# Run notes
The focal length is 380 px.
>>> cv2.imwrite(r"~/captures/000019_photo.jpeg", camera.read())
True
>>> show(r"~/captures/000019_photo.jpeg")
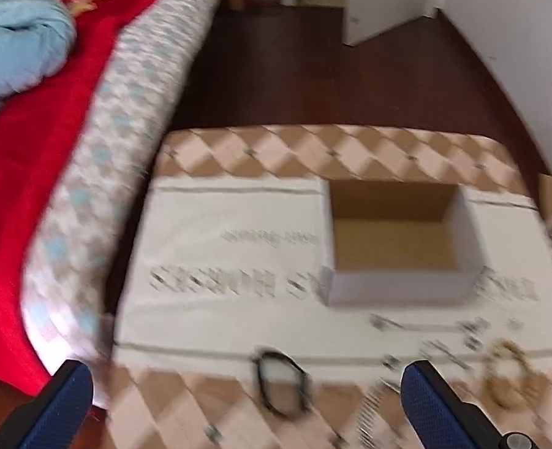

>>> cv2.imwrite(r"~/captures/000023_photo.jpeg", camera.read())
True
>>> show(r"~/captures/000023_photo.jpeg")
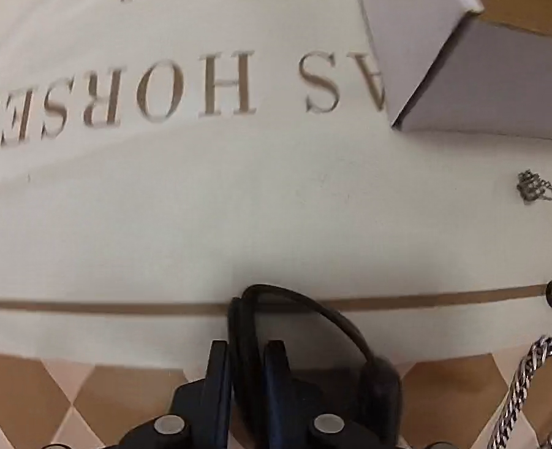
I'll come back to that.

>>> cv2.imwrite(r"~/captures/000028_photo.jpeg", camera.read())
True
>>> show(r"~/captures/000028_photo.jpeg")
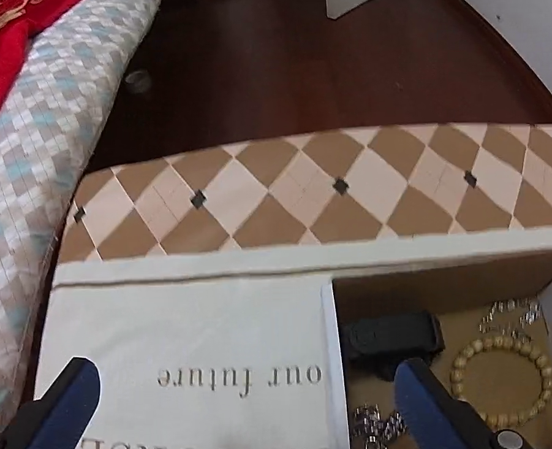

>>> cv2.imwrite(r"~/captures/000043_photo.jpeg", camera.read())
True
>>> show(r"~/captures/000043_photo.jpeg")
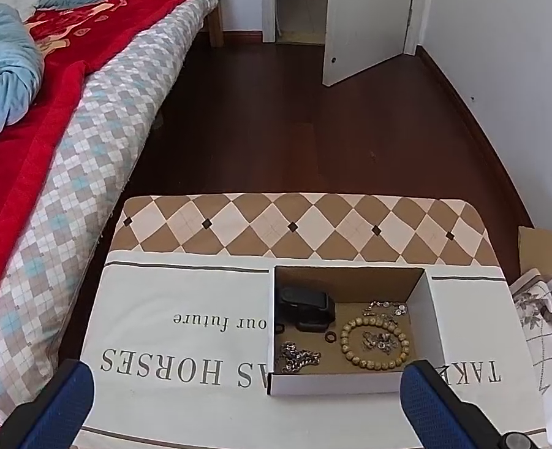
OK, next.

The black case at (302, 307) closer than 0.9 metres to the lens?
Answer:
yes
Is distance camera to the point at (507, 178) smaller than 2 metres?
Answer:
yes
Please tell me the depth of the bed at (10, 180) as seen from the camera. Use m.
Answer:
0.52
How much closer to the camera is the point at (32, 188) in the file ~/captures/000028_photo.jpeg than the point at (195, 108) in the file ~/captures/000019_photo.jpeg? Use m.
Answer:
1.02
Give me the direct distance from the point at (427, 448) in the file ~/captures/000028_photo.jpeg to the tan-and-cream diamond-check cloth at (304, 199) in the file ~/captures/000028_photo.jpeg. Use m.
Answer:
0.24
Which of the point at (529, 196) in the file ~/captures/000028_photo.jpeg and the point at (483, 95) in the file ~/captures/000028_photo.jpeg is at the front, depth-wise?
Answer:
point at (529, 196) in the file ~/captures/000028_photo.jpeg
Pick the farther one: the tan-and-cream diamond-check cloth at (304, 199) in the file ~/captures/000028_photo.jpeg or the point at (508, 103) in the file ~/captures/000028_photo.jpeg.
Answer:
point at (508, 103) in the file ~/captures/000028_photo.jpeg
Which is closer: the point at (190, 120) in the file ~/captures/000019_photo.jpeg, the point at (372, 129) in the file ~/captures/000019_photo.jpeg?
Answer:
point at (372, 129) in the file ~/captures/000019_photo.jpeg
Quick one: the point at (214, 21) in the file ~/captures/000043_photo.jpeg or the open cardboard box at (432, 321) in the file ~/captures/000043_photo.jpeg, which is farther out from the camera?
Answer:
point at (214, 21) in the file ~/captures/000043_photo.jpeg
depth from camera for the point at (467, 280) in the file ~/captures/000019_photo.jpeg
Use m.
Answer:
0.36
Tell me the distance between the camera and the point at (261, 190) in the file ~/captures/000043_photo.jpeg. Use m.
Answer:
1.23
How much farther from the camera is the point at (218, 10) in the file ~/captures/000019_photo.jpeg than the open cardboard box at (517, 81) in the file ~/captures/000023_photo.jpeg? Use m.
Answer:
1.91
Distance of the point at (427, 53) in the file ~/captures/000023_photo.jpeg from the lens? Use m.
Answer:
0.10
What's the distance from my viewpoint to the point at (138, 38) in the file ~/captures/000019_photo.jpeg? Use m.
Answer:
0.77
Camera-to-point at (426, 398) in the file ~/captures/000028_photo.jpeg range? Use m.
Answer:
0.09
